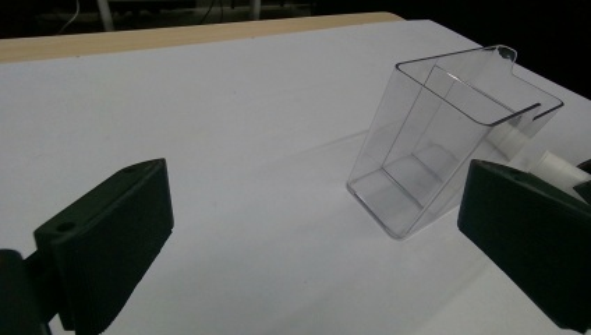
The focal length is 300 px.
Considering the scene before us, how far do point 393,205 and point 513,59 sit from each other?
0.472 ft

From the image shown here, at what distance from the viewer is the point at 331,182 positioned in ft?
0.777

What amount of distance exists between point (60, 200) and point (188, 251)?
88 mm

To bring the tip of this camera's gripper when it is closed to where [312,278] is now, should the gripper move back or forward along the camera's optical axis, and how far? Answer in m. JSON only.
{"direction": "forward", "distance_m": 0.068}

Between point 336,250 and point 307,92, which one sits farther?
point 307,92

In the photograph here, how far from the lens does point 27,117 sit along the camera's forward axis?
22.6cm

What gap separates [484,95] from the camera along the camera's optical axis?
172 millimetres

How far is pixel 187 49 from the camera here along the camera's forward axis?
33.7 cm

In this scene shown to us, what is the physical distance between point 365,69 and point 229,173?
0.246 m

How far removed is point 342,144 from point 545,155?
186 millimetres

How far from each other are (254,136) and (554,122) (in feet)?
1.260

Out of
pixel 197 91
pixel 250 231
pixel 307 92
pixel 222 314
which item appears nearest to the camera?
pixel 222 314

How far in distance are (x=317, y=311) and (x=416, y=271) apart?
0.073 metres

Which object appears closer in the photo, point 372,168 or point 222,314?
point 222,314

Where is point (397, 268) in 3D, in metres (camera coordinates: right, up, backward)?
(0.066, -0.065, -0.194)

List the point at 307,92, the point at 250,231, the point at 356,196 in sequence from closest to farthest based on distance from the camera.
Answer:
the point at 250,231, the point at 356,196, the point at 307,92

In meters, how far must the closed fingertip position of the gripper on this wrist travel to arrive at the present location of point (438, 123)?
0.080

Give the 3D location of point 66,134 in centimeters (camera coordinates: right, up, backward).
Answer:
(-16.9, 2.4, -22.2)

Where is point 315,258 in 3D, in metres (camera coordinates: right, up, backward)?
(0.013, -0.057, -0.189)

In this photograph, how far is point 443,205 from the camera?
20.7 cm

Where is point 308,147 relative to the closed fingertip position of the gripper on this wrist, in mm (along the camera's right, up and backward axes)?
(1, 20, -149)

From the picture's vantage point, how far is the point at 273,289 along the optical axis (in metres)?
0.171

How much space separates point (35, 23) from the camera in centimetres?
132.2

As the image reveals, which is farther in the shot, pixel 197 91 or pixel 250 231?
pixel 197 91

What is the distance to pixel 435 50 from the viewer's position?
0.472 meters

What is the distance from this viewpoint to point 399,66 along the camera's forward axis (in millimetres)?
169

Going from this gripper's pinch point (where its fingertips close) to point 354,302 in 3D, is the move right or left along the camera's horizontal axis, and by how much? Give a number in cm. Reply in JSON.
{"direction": "right", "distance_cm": 2.4}
